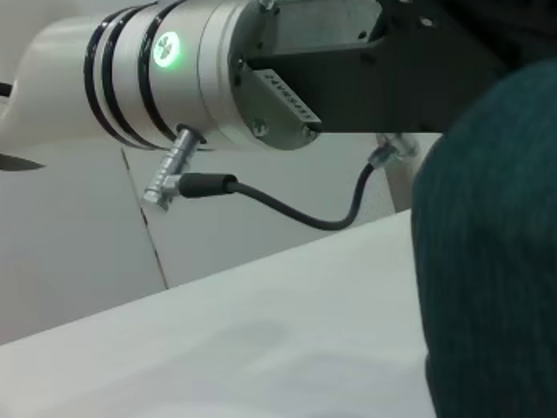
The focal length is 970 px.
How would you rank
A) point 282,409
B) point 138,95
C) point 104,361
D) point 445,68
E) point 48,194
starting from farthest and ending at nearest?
point 48,194 > point 104,361 > point 282,409 > point 138,95 > point 445,68

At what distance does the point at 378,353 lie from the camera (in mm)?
519

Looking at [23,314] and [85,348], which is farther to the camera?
[23,314]

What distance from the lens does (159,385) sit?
1.806 ft

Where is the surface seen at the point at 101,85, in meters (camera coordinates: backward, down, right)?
(-0.361, -0.046, -0.065)

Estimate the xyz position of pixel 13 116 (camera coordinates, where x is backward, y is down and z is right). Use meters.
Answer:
(-0.401, -0.038, -0.108)

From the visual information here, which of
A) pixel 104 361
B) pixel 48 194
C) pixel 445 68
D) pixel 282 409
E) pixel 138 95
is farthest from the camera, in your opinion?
pixel 48 194

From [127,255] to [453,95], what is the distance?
1122 mm

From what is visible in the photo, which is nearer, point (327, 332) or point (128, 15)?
point (128, 15)

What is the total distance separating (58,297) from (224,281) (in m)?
0.741

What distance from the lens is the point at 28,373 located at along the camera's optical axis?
61.4cm

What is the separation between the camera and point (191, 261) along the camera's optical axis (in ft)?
4.553

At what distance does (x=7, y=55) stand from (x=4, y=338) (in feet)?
3.364

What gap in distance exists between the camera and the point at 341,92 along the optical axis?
0.311m

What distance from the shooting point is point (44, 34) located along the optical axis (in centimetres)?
39.5

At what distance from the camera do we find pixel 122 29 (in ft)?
1.174

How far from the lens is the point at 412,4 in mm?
259

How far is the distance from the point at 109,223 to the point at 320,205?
0.980 ft

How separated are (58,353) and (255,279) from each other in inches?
5.44

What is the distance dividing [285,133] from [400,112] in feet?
0.150

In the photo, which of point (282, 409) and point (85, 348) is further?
point (85, 348)

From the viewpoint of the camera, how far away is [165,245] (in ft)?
4.519

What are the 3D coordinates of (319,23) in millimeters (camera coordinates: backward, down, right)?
(-303, -58, 13)
